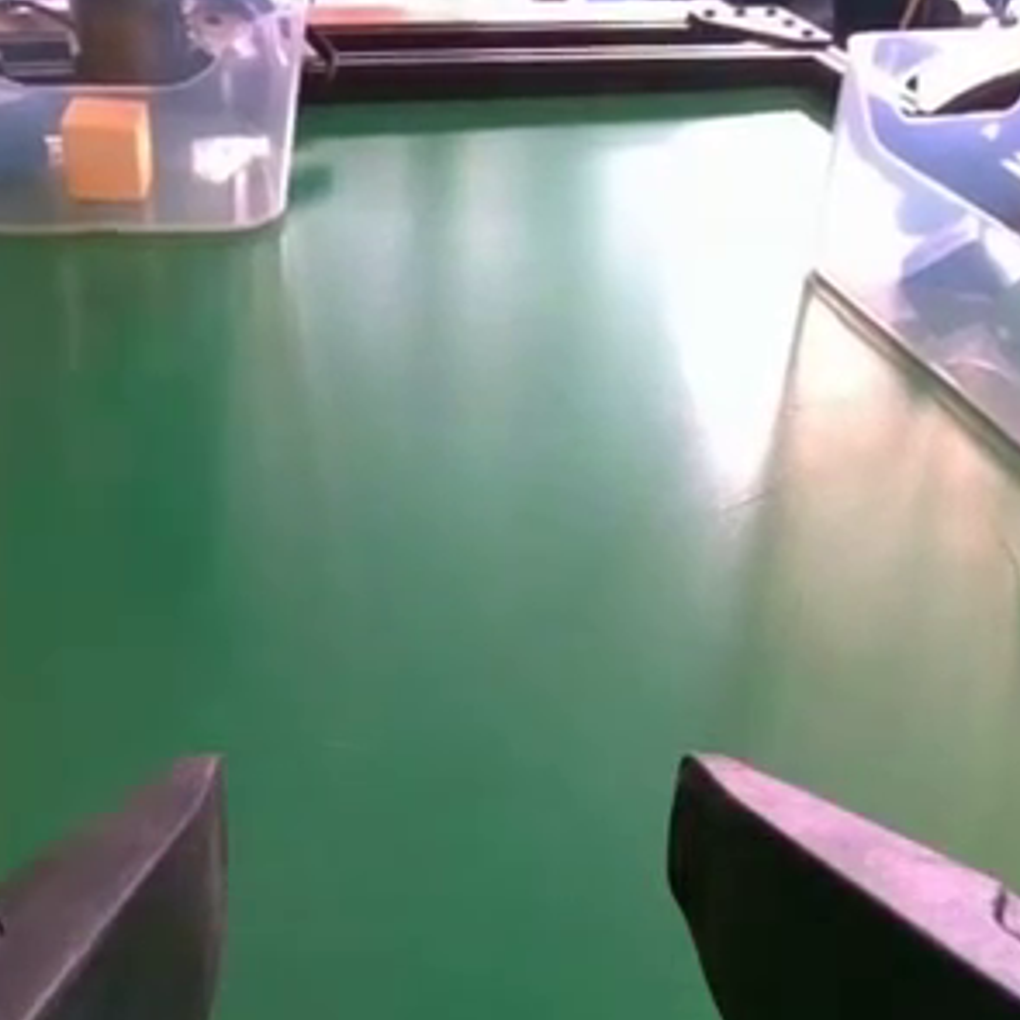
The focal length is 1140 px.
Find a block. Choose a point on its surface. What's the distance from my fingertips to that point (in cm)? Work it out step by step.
Where the fingertips would meet: pixel (474, 804), depth ≈ 10.9 cm
Block: pixel (105, 122), depth ≈ 42.3 cm
Ahead = object depth - fingertip depth = 42.3 - 10.9 = 31.4 cm
Right of the fingertips ≈ -10.8 cm
Down from the fingertips ≈ -20.2 cm
Distance = √(ahead² + right² + down²) = √(31.4² + (-10.8)² + (-20.2)²) = 38.9 cm
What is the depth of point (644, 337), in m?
0.41
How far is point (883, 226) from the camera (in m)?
0.42
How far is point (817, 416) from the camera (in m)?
0.38
